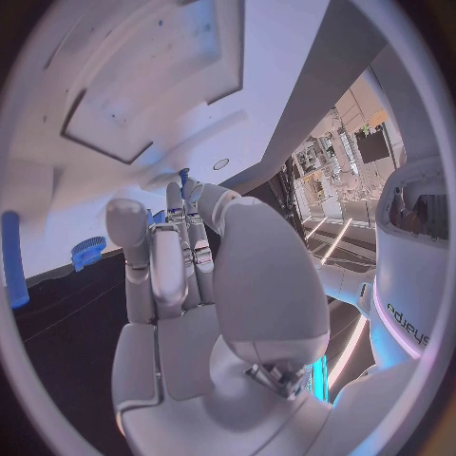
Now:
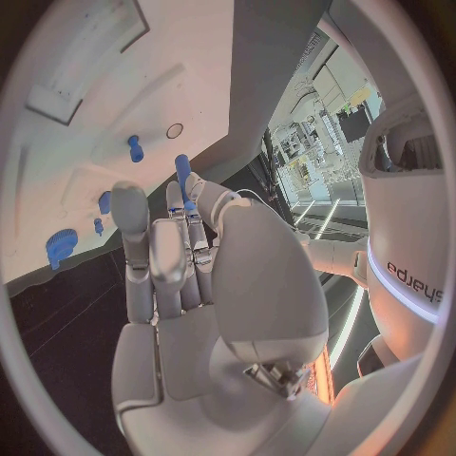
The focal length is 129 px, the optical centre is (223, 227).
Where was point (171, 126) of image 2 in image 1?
[219, 161]
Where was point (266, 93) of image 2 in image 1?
[301, 130]
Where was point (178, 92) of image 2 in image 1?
[233, 134]
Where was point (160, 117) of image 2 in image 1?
[212, 154]
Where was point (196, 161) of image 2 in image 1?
[226, 182]
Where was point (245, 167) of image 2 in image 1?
[264, 184]
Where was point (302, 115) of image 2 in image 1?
[320, 130]
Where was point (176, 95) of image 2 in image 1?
[231, 137]
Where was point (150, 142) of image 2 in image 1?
[198, 173]
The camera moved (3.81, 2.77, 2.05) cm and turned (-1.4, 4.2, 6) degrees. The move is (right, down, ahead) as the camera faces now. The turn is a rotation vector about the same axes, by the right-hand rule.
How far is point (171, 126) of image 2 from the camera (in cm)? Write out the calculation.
In image 1: (219, 161)
Lens distortion: too large to triangulate
Estimated depth ≈ 12.9 cm
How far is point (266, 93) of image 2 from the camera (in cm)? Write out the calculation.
In image 1: (301, 130)
Lens distortion: too large to triangulate
Estimated depth ≈ 17.3 cm
